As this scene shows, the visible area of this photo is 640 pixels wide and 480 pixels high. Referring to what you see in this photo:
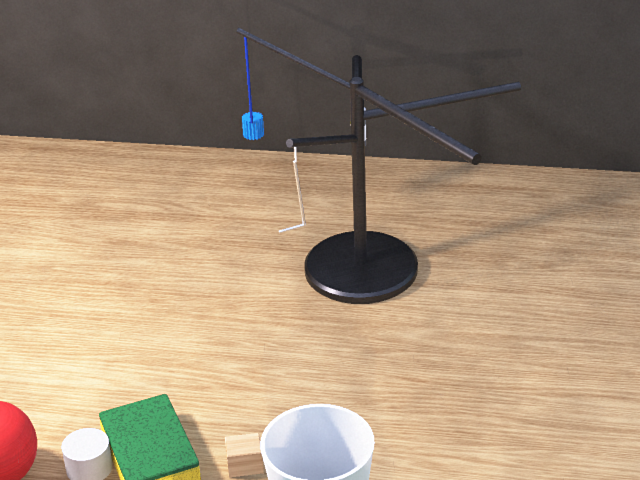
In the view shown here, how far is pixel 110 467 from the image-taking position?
120.2 centimetres

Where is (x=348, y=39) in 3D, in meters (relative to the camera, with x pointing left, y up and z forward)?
(-0.033, 0.233, 1.554)

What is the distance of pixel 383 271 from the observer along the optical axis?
1418 millimetres

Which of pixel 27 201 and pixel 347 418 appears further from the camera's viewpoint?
pixel 27 201

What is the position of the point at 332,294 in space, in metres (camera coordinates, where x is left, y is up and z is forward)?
(-0.013, -0.057, 1.395)

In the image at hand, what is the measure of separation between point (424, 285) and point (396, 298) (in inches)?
1.47

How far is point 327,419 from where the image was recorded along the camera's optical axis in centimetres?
110.2

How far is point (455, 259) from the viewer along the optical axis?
1.455 m

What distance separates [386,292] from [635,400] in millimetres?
281

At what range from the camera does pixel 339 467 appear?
1120mm

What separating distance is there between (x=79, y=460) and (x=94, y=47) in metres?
0.618

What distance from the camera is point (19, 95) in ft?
5.504

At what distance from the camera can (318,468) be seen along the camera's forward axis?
1.126 m

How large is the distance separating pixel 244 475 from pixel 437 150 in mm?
571

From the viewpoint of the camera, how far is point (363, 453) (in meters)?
1.087

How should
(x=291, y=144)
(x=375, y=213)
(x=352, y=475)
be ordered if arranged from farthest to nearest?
1. (x=375, y=213)
2. (x=291, y=144)
3. (x=352, y=475)

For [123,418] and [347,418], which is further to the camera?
[123,418]

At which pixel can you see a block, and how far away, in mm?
[244,455], 1179 mm
